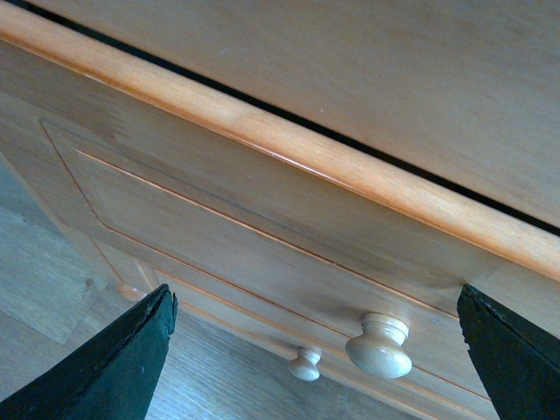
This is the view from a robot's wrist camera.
Quick one: depth of the round knob @ (x=378, y=346), in cm? Number only.

12.1

Need to know how much deeper pixel (x=93, y=185) is than pixel (x=63, y=377). In cm, please. Number only.

7.1

Is it pixel (x=320, y=211) or pixel (x=535, y=129) that's farther from the camera?

pixel (x=320, y=211)

What distance separates pixel (x=415, y=193) from the camera, in cm? Number only.

8.0

Could you estimate how far pixel (x=356, y=106) is from the camera, in cm? Number only.

7.4

I'd like the distance from the camera to pixel (x=307, y=192). In cm, please. Number only.

8.4

Pixel (x=356, y=106) from the round knob @ (x=378, y=346), distance, in cm? Number only.

8.5

